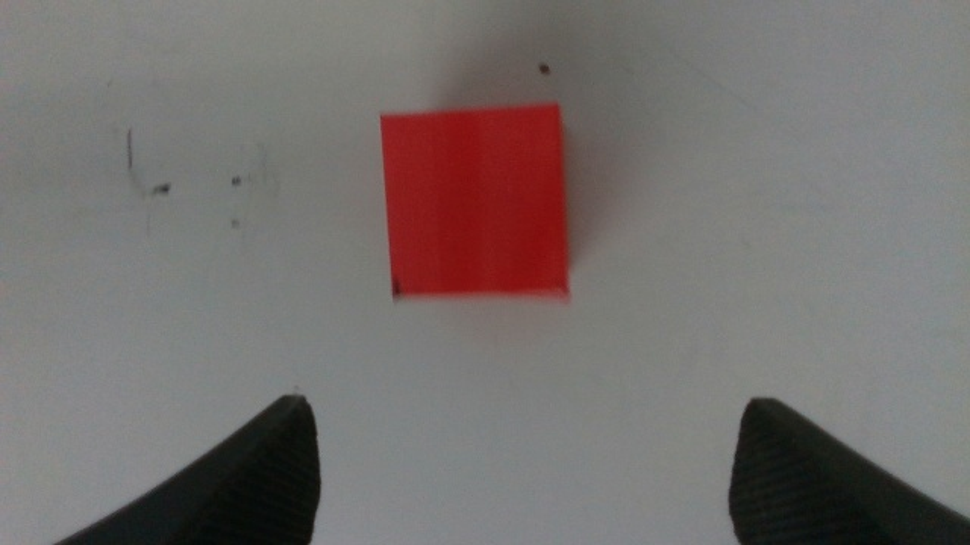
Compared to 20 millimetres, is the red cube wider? Yes
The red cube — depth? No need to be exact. About 184 millimetres
